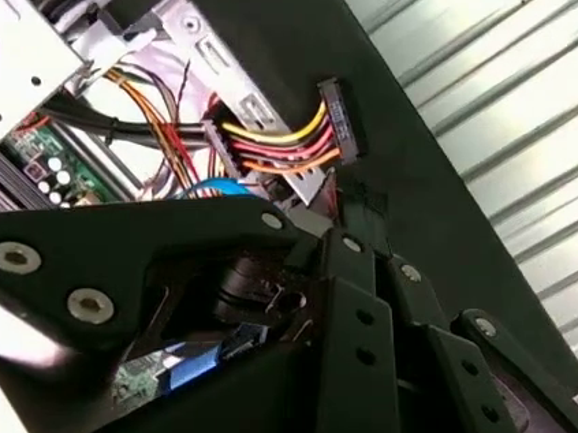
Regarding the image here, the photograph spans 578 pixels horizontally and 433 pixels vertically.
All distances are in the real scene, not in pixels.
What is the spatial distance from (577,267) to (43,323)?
0.412m

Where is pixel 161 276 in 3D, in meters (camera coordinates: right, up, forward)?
(-0.022, -0.011, 0.095)

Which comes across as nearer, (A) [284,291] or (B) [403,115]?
(A) [284,291]

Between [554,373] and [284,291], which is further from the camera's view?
[554,373]

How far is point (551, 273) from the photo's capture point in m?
0.400

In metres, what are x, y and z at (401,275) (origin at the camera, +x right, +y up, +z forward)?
(0.026, -0.014, 0.124)

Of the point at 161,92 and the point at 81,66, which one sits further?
the point at 161,92

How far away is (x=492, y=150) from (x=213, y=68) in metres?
0.248

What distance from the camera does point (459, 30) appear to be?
329 mm

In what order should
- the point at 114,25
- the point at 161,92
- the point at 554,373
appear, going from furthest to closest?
the point at 161,92 > the point at 554,373 > the point at 114,25

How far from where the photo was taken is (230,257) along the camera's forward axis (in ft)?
0.348

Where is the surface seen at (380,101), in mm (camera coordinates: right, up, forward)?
(29, 36, 171)

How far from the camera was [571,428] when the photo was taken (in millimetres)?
98

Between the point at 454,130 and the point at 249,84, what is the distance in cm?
22.0

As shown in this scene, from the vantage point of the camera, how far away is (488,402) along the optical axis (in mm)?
86

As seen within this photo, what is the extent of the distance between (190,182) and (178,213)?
0.188m

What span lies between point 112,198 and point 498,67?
10.31 inches

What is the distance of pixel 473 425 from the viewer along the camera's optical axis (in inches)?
3.10

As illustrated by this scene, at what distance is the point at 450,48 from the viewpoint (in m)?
0.334

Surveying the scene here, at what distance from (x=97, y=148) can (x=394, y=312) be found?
0.289m

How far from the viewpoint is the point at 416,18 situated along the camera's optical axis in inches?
12.90

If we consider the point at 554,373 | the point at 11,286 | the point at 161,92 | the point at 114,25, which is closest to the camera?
the point at 11,286

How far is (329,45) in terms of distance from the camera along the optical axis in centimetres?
16.4
